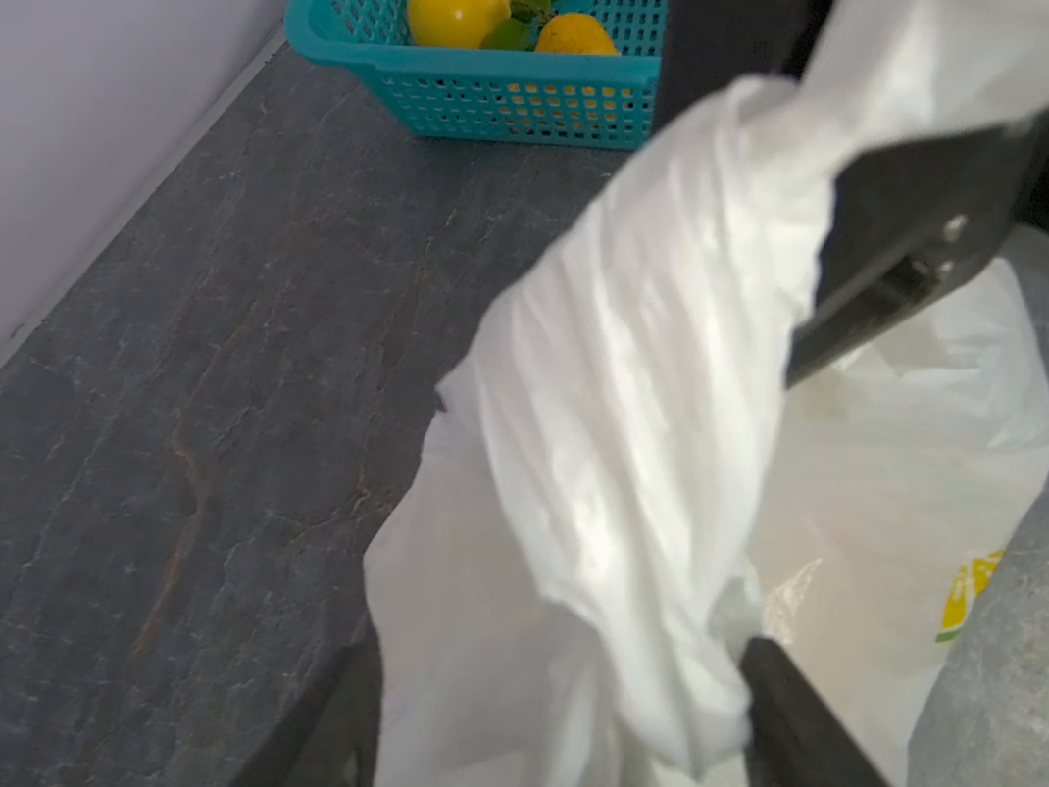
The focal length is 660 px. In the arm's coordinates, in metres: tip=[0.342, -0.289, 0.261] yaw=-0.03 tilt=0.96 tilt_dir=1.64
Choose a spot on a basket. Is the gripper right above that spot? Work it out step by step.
Basket: pixel (509, 106)
Going straight down, the gripper lands at: (609, 684)
Offset right in the image: about -0.039 m
Offset up in the image: about 0.281 m
Image right, in the arm's axes = (cos(yaw), sin(yaw)) = (cos(-0.03), sin(-0.03)) = (1.000, -0.030)
Image up, in the arm's axes = (-sin(yaw), cos(yaw)) = (0.030, 1.000)
Move = offset right * image right + offset up * image up = -0.039 * (1.000, -0.030) + 0.281 * (0.030, 1.000) = (-0.031, 0.282) m
Goal = tip + move = (0.342, -0.289) + (-0.031, 0.282) = (0.311, -0.007) m
Distance to move = sqrt((-0.031)^2 + 0.282^2) = 0.284 m
Lined up (within 0.02 m)? 0.284 >= 0.02, so no
